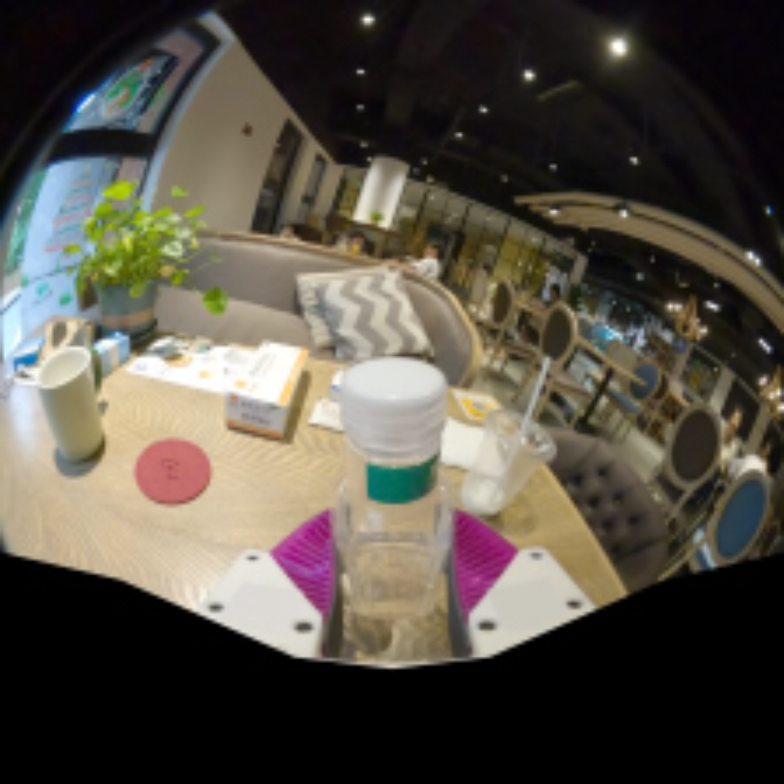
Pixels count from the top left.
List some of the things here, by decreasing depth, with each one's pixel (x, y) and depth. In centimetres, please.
gray sofa: [257, 271], 125.5 cm
zigzag patterned pillow: [316, 323], 118.1 cm
zigzag patterned pillow: [369, 316], 115.2 cm
gray tufted chair: [617, 505], 58.9 cm
white cardboard box: [260, 397], 31.5 cm
clear plastic cup: [512, 449], 29.1 cm
red round coaster: [173, 470], 23.8 cm

